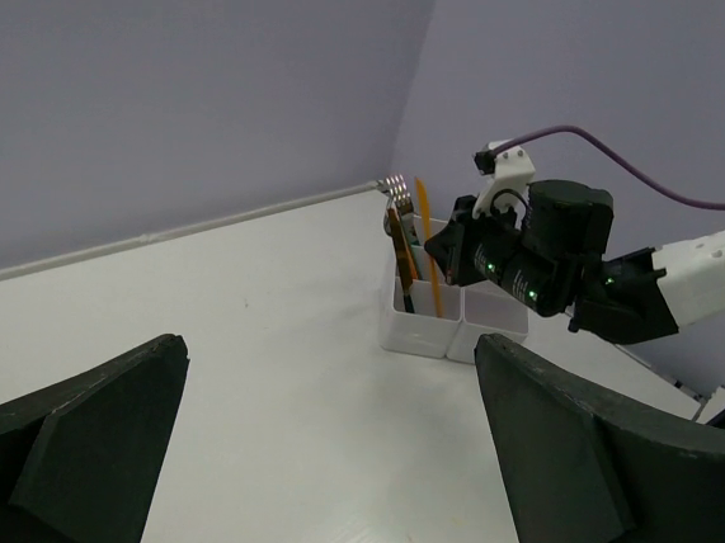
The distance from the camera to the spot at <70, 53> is 57.9 cm.
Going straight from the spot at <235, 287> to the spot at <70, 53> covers 34.9 cm.
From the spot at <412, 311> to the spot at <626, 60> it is 47.6 cm.
